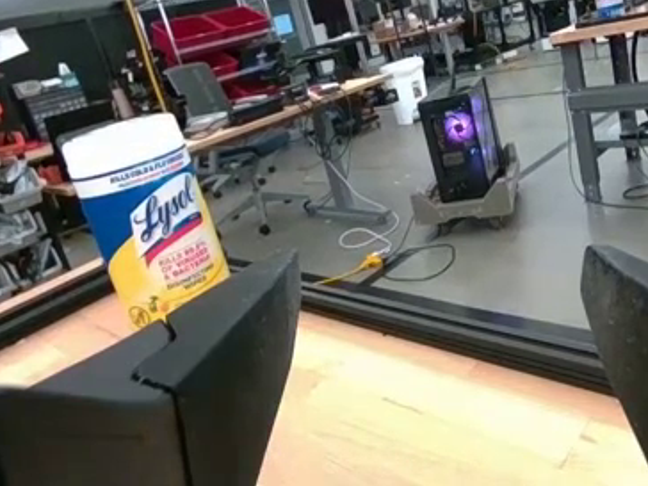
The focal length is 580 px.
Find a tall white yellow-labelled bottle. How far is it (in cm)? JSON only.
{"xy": [129, 164], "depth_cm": 50.3}
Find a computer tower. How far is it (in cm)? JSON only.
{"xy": [458, 120], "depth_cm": 250.7}
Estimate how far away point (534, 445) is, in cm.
32.3
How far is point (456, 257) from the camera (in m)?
2.43
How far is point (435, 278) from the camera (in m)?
2.31
